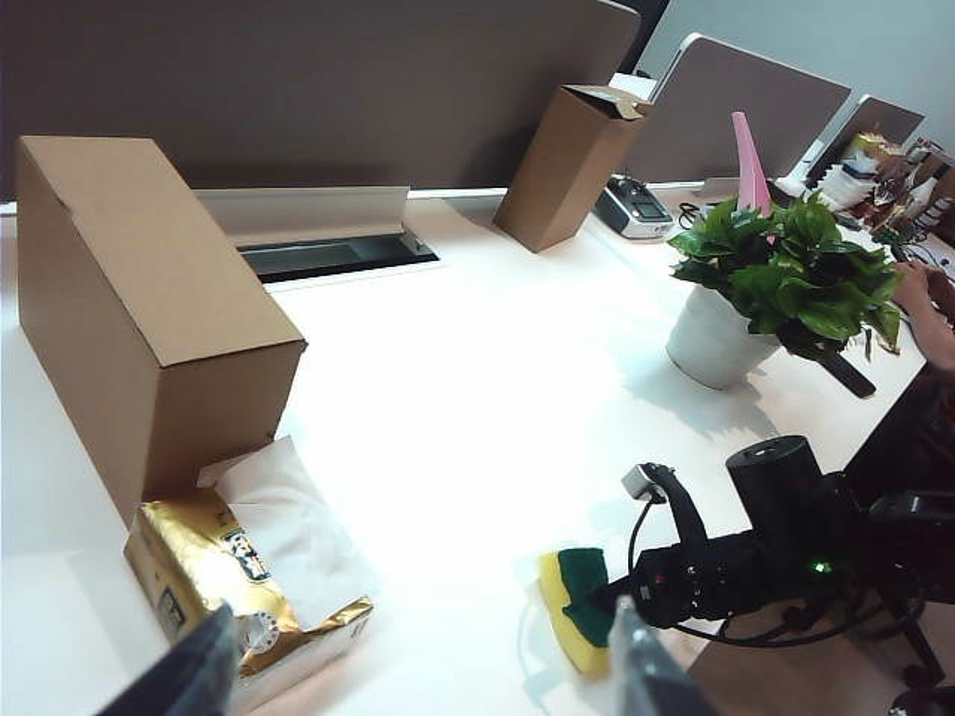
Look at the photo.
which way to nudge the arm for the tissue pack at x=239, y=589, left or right Left, as far as I can tell.
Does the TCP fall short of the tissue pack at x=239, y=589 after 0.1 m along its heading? Yes.
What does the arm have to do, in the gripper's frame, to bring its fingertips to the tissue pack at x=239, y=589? You'd move 0.144 m to the left, 0.241 m down and 0.226 m forward.
